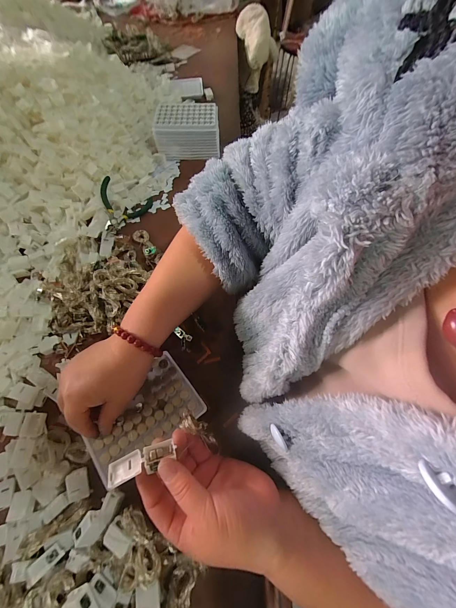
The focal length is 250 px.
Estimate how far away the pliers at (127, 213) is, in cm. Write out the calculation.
Edge pixels: (101, 182), (151, 208)
True size across the line of sight ≈ 10.2 cm
Size in the image = √((151 - 101)² + (208 - 182)²) = 56 px
Distance from the camera = focal length × true size / size in the image = 250 × 10.2 / 56 = 45.5 cm
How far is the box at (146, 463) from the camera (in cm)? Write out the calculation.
Edge pixels: (107, 477), (175, 448)
True size across the line of sight ≈ 6.3 cm
Size in the image = √((175 - 107)² + (477 - 448)²) = 74 px
Distance from the camera = focal length × true size / size in the image = 250 × 6.3 / 74 = 21.3 cm
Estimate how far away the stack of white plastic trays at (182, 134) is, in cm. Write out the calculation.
Edge pixels: (152, 130), (219, 130)
True size across the line of sight ≈ 14.1 cm
Size in the image = 219 - 152 = 67 px
Distance from the camera = focal length × true size / size in the image = 250 × 14.1 / 67 = 52.6 cm
